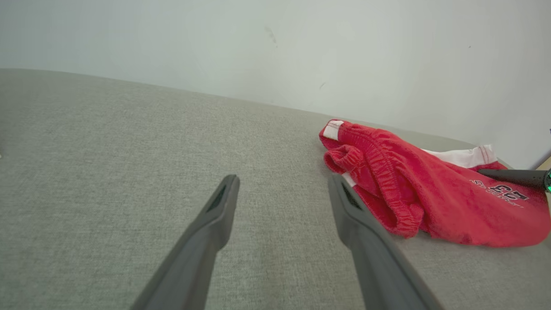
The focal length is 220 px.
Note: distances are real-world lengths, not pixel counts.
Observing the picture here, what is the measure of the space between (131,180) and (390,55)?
0.633 m

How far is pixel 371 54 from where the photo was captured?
553mm

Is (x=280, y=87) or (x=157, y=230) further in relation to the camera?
(x=280, y=87)

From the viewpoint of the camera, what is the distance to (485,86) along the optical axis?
0.694 meters

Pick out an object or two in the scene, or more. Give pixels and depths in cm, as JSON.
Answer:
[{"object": "pale wall", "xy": [261, 45], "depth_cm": 49.0}, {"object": "shorts", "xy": [423, 189], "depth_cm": 18.4}]

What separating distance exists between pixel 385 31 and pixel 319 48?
6.68 inches

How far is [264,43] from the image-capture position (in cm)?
49.0

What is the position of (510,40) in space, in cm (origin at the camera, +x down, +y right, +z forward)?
(-33.7, 69.4, 60.2)

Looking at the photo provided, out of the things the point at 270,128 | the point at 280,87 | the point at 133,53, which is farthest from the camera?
the point at 280,87

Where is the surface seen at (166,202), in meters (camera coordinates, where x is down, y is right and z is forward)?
(0.034, -0.078, 0.160)

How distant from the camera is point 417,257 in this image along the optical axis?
181 mm

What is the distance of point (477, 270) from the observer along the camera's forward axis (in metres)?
0.189

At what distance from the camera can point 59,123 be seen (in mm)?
197

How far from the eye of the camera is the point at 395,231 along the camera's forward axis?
180mm

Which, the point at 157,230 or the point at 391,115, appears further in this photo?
the point at 391,115

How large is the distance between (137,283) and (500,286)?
0.922ft

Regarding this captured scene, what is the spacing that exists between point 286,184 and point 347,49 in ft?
1.531

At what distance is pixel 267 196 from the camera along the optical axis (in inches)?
7.38
